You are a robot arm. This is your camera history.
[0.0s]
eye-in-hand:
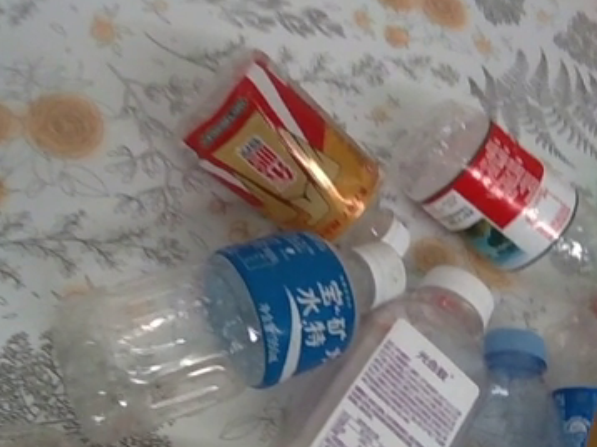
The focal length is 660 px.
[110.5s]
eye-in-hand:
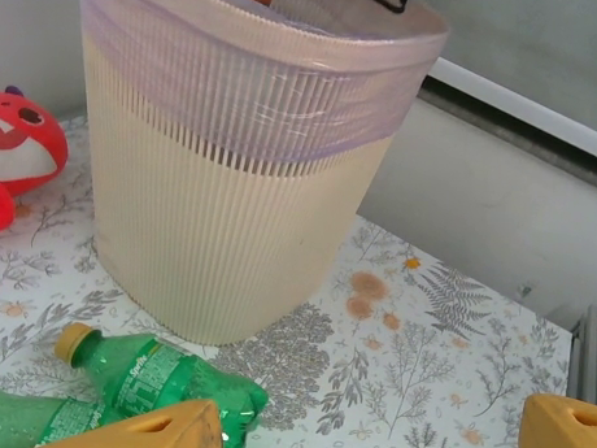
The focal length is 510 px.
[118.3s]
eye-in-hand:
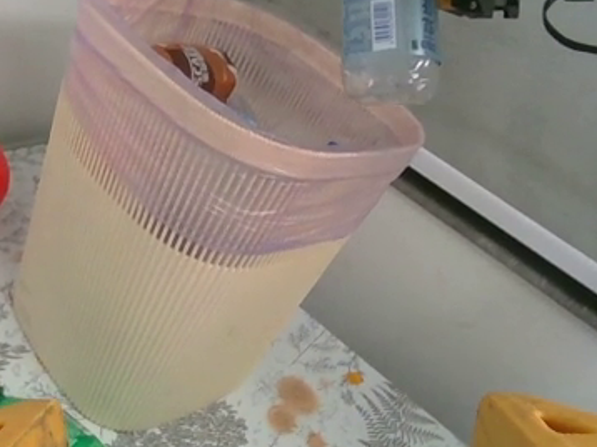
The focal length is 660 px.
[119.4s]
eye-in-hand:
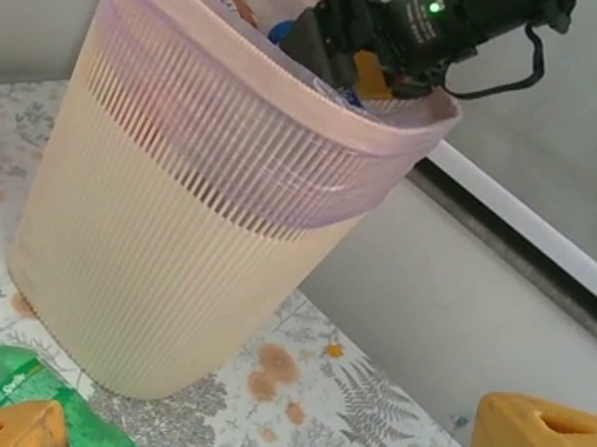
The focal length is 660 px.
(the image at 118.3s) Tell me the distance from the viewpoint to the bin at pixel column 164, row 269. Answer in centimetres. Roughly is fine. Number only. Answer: 44
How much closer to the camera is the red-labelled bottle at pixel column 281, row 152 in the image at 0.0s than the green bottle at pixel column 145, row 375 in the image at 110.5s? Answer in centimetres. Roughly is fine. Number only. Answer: 5
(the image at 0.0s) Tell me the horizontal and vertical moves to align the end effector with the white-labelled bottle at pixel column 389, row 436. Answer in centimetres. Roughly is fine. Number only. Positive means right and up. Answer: (6, -15)
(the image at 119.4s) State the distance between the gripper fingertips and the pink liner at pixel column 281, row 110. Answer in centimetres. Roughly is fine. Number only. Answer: 27
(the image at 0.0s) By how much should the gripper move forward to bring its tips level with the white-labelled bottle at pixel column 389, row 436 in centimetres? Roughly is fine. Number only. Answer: 14
